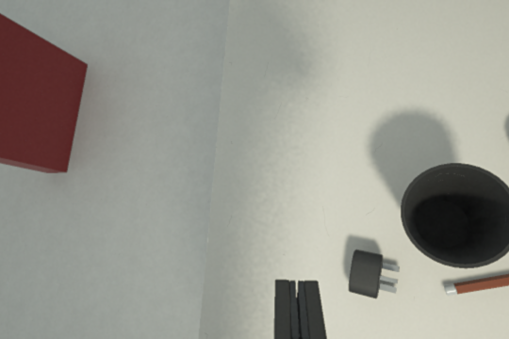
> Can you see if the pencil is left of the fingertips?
No.
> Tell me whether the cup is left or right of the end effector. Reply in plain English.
Right.
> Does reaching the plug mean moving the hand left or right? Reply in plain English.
Right, that's it.
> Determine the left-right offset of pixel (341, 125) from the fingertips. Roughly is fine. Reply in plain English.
Something like 3 inches to the right.
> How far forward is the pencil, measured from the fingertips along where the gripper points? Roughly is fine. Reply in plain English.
The pencil is 7 inches ahead.
